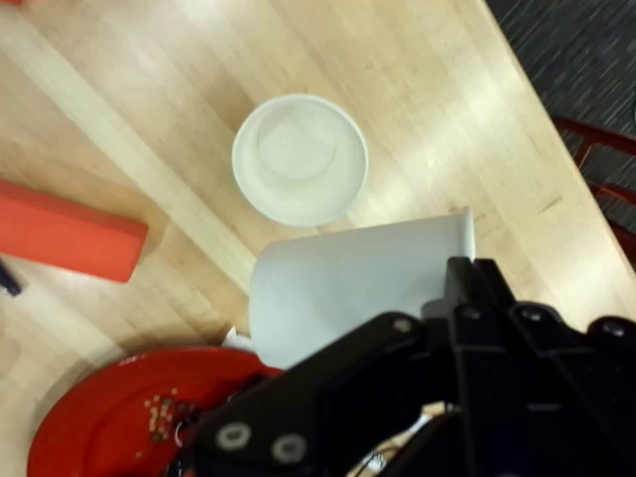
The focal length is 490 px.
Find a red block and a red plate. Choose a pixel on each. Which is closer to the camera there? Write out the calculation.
Red block: at (50, 226), depth ≈ 31.0 cm
Red plate: at (90, 407), depth ≈ 38.4 cm
Depths: 31.0 < 38.4
Closer: red block
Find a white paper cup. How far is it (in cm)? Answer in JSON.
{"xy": [348, 285], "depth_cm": 16.9}
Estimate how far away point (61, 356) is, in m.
0.384
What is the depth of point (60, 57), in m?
0.317
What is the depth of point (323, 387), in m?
0.096
